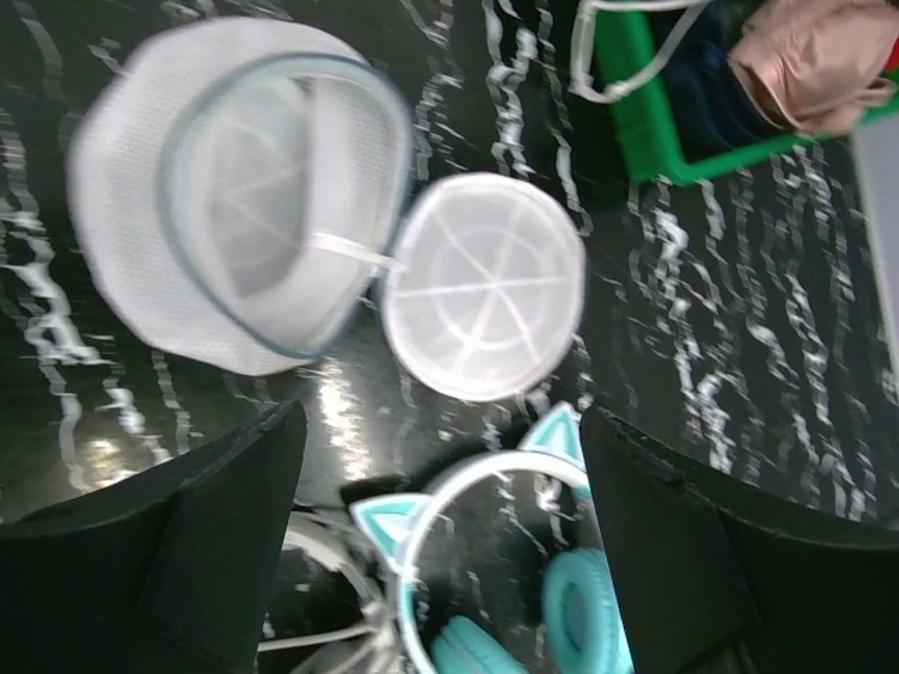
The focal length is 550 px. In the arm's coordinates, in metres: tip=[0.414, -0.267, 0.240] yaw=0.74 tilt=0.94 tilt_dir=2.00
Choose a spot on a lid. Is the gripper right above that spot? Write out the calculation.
Lid: pixel (482, 294)
Spot straight below the gripper: (311, 373)
Gap right in the picture ~ 0.114 m
Gap up in the picture ~ 0.056 m
Picture right, in the arm's axes = (cos(yaw), sin(yaw)) = (cos(0.74), sin(0.74)) = (0.738, 0.674)
Picture up, in the arm's axes = (-sin(yaw), cos(yaw)) = (-0.674, 0.738)
Move = gap right * picture right + gap up * picture up = 0.114 * (0.738, 0.674) + 0.056 * (-0.674, 0.738) = (0.046, 0.118) m
Goal = tip + move = (0.414, -0.267) + (0.046, 0.118) = (0.460, -0.149) m
Length of the move = sqrt(0.046**2 + 0.118**2) = 0.127 m
Lined up (within 0.02 m)? 0.127 >= 0.02, so no
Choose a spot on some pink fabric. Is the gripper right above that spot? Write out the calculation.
Pink fabric: pixel (809, 56)
Spot straight below the gripper: (311, 373)
Gap right in the picture ~ 0.329 m
Gap up in the picture ~ 0.231 m
Picture right, in the arm's axes = (cos(yaw), sin(yaw)) = (cos(0.74), sin(0.74)) = (0.738, 0.674)
Picture up, in the arm's axes = (-sin(yaw), cos(yaw)) = (-0.674, 0.738)
Move = gap right * picture right + gap up * picture up = 0.329 * (0.738, 0.674) + 0.231 * (-0.674, 0.738) = (0.087, 0.392) m
Goal = tip + move = (0.414, -0.267) + (0.087, 0.392) = (0.501, 0.125) m
Length of the move = sqrt(0.087**2 + 0.392**2) = 0.402 m
Lined up (within 0.02 m)? 0.402 >= 0.02, so no
